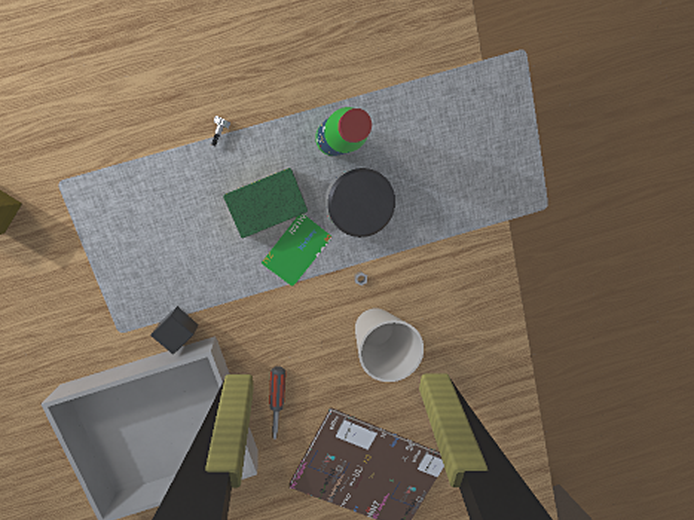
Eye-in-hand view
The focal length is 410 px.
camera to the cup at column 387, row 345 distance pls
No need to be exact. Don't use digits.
Five hundred seventy-seven millimetres
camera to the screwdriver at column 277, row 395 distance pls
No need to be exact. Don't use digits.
Five hundred fifty-four millimetres
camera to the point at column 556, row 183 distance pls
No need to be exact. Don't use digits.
One thousand three hundred twenty-five millimetres
